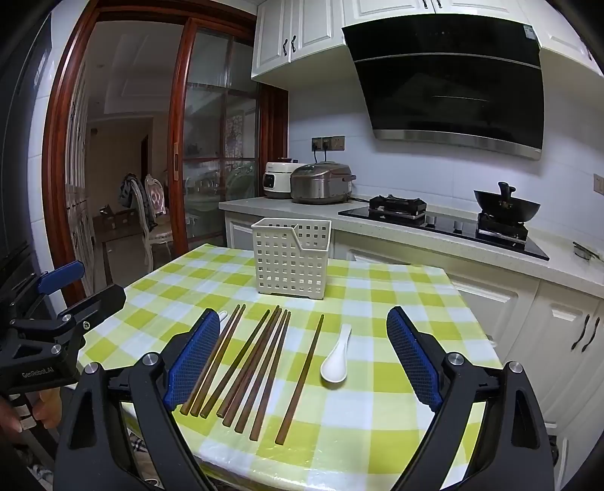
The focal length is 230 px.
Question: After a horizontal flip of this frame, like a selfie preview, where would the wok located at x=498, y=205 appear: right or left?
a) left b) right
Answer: a

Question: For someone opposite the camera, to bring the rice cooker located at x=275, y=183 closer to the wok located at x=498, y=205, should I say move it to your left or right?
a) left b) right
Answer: a

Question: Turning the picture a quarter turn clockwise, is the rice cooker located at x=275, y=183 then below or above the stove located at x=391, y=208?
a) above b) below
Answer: a

